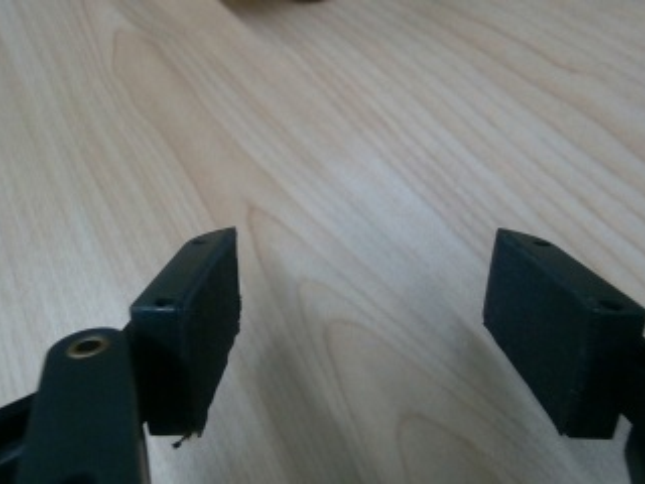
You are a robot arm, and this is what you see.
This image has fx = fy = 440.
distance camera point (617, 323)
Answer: 65 mm or so.
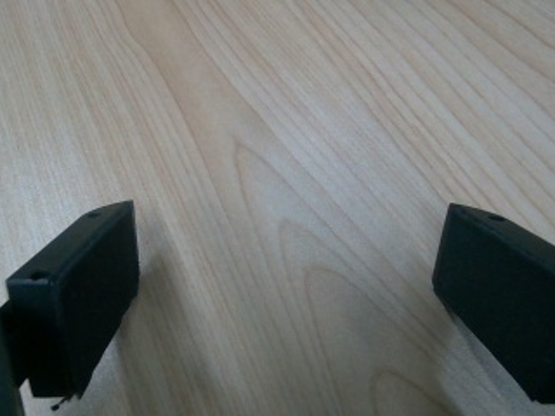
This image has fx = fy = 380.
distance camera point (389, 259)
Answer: 107 mm or so.
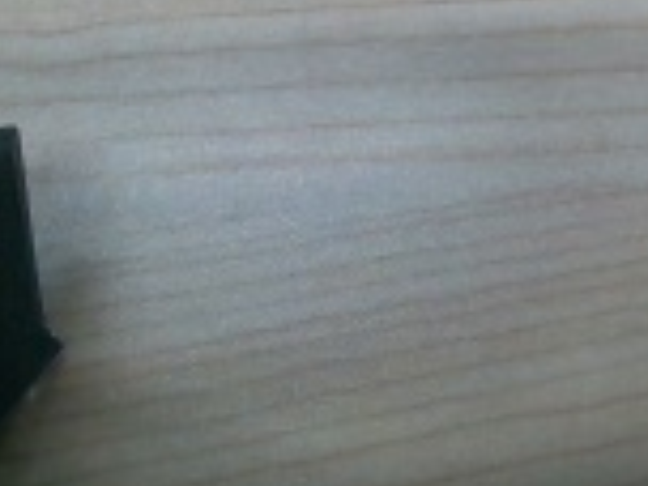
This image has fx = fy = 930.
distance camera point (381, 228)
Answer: 104 mm or so.
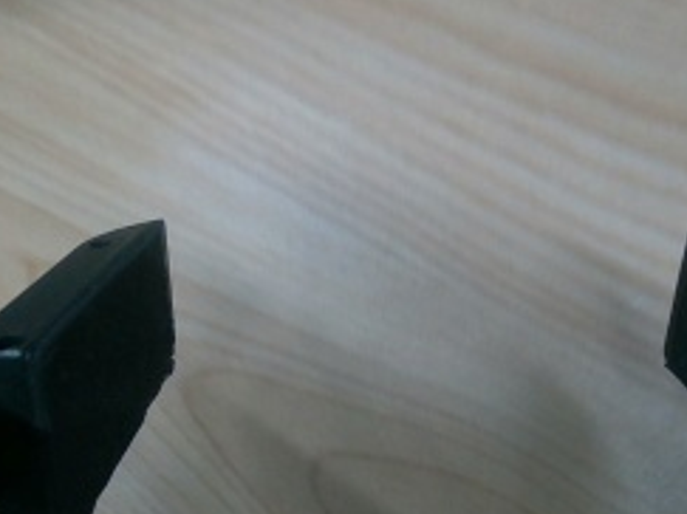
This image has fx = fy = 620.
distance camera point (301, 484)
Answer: 113 mm or so.
